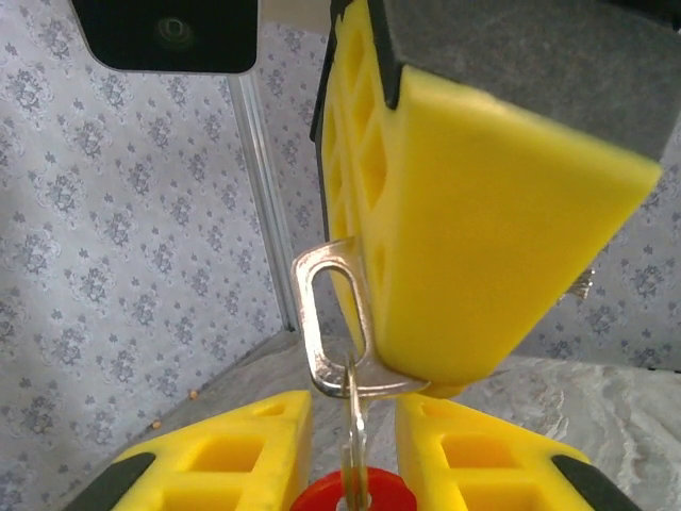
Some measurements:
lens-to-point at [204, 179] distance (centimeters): 75.0
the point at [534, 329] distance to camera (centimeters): 69.4
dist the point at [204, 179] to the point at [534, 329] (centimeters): 62.8
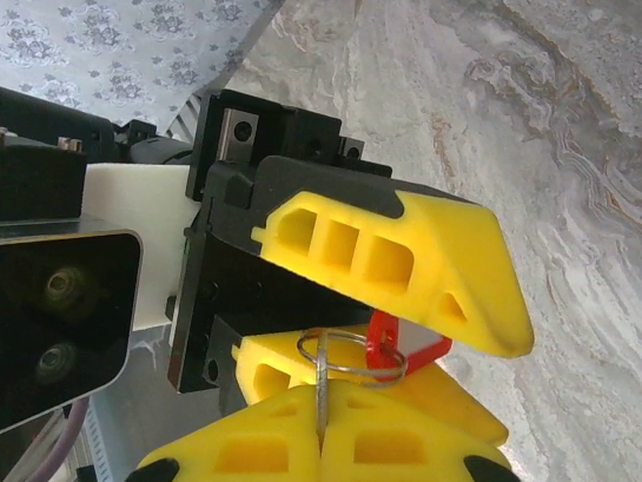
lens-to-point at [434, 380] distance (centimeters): 11.9
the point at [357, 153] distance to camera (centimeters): 16.6
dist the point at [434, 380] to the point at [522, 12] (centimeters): 41.7
